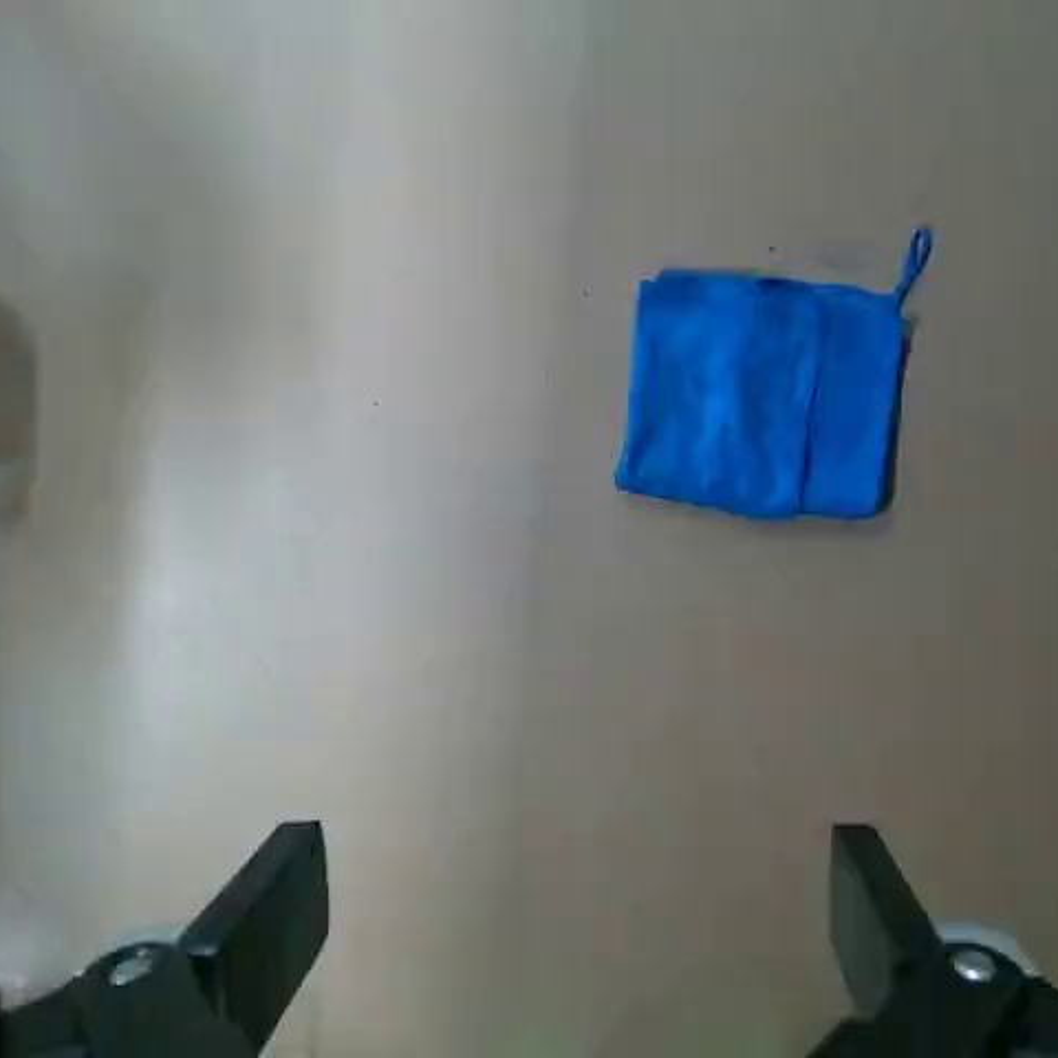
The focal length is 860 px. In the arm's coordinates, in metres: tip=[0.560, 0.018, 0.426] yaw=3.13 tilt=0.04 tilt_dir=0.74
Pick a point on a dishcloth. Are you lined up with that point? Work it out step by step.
Dishcloth: at (765, 397)
Where the gripper would land: (638, 524)
Gap right in the image ≈ 0.082 m
Gap up in the image ≈ 0.084 m
Image right, in the arm's axes = (cos(yaw), sin(yaw)) = (cos(3.13), sin(3.13)) = (-1.000, 0.012)
Image up, in the arm's axes = (-sin(yaw), cos(yaw)) = (-0.012, -1.000)
Move = gap right * image right + gap up * image up = 0.082 * (-1.000, 0.012) + 0.084 * (-0.012, -1.000) = (-0.083, -0.083) m
New position = tip + move = (0.560, 0.018) + (-0.083, -0.083) = (0.477, -0.065) m
Length of the move = sqrt((-0.083)^2 + (-0.083)^2) = 0.117 m
Lined up (within 0.02 m)? 0.117 >= 0.02, so no
